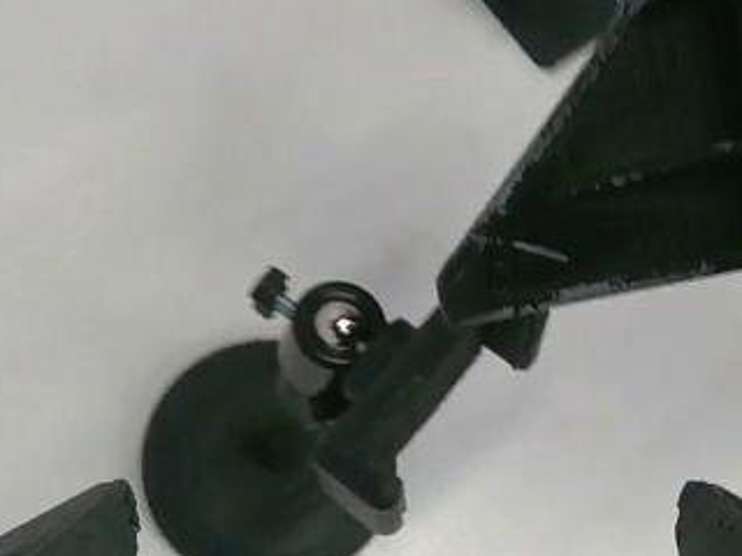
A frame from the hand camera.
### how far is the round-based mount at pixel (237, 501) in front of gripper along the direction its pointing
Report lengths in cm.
Approximately 12.9 centimetres.

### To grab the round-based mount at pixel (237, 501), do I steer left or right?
I'm going with left.

